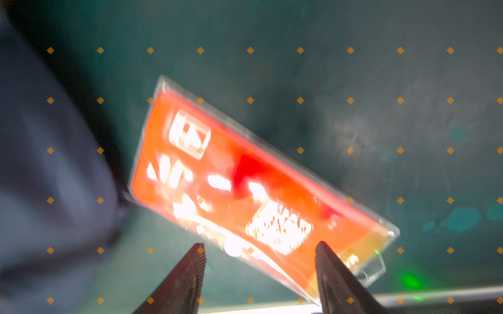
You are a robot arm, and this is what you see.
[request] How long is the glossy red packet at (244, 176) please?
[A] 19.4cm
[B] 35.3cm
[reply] [A]
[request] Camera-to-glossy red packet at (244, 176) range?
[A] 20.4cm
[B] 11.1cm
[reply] [B]
